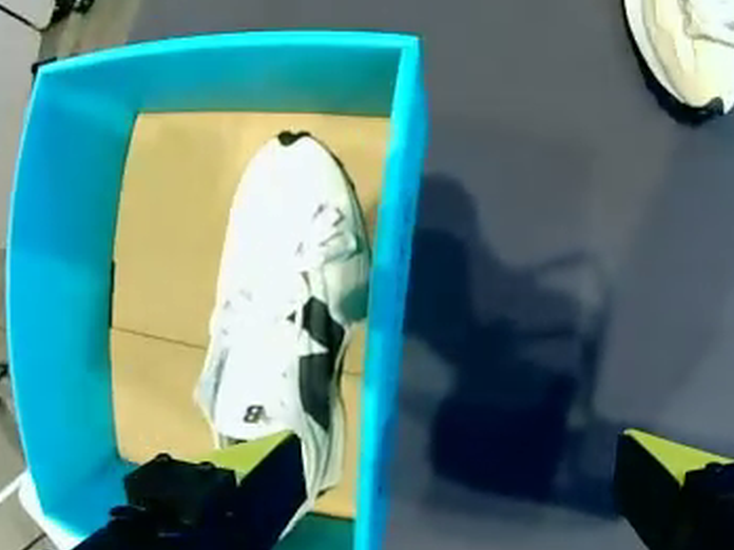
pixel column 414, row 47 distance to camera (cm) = 21.2
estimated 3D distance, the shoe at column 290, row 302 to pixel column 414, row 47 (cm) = 17.1
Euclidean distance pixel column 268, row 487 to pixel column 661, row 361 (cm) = 36.7
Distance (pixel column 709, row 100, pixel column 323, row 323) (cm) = 35.0
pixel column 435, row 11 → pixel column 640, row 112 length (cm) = 20.5
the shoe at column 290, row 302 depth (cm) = 28.6
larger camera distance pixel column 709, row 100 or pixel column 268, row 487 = pixel column 709, row 100
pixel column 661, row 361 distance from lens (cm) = 32.7
